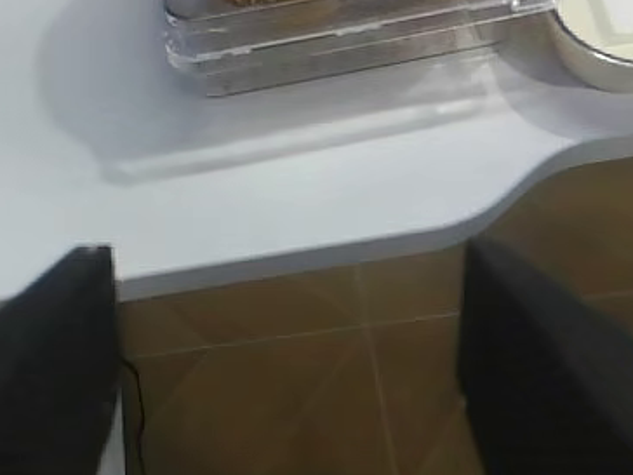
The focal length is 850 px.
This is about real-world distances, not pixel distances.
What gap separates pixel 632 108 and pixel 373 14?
0.356ft

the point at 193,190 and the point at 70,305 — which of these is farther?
the point at 193,190

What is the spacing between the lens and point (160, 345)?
1.11m

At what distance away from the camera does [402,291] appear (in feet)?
3.75

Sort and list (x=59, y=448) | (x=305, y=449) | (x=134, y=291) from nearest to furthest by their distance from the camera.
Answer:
(x=59, y=448)
(x=134, y=291)
(x=305, y=449)

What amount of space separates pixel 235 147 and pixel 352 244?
0.06m

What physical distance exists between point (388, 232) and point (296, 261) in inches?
1.33

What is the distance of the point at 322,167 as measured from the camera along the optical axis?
1.021 ft

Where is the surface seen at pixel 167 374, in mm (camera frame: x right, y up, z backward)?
(-188, -172, -1096)

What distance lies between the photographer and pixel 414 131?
12.54 inches

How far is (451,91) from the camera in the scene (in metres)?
0.33

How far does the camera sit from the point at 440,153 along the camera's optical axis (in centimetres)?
31.4

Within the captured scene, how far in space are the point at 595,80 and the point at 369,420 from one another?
2.627 feet

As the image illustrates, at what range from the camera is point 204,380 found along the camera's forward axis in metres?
1.09

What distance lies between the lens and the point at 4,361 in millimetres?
85

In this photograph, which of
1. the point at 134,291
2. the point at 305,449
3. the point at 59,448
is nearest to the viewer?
the point at 59,448

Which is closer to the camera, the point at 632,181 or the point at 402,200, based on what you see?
the point at 402,200

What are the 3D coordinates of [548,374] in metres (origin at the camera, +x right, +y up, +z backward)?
(0.024, -0.014, -0.091)

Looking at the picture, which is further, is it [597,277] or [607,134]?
[597,277]

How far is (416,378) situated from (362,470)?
0.424 ft

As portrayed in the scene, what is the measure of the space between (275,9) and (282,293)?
2.876 ft

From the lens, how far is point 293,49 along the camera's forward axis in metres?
0.29

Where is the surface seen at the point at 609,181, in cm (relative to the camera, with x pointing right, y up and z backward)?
(40.8, 7.9, -121.2)
